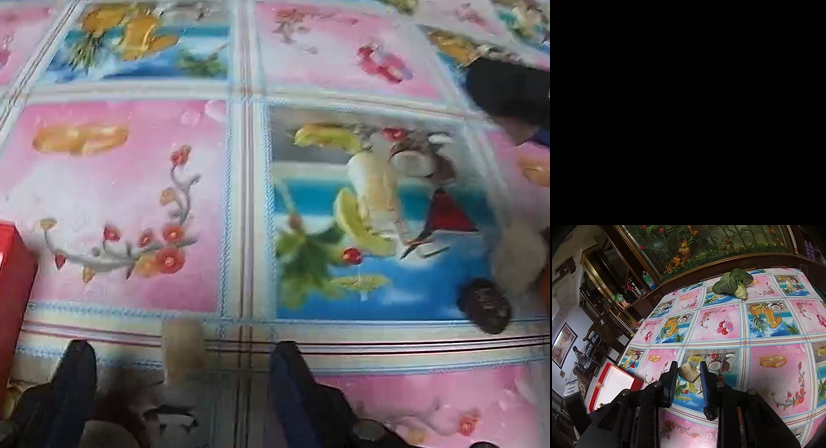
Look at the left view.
### what's the real distance point (89, 156) to point (130, 94)
5.3 centimeters

### From the camera, how far is point (240, 58)?
26.3 centimeters

### What is the distance between the camera and point (130, 94)?
22.9 centimeters

### What distance is point (324, 256) from the camera at?
18.1 centimeters

### distance from camera to point (1, 442)?
5.9 centimeters

### How far does point (485, 257) sit from point (240, 58)?
19.1 centimeters

